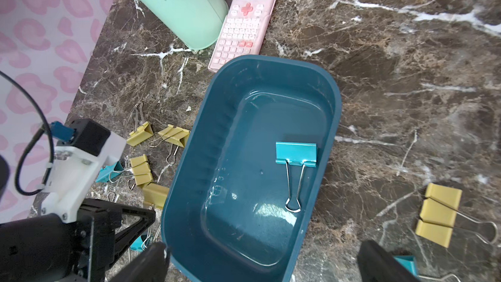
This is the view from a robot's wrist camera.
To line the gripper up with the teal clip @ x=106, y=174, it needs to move 28.5 cm to the left.
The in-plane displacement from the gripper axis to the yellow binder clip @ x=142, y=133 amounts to 21.5 cm to the left and 6.5 cm down.
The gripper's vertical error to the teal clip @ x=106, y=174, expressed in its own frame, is 13.0 cm down.
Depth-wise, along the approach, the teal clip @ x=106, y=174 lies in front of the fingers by 23.9 cm.
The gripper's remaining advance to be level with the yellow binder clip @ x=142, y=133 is 26.5 cm.
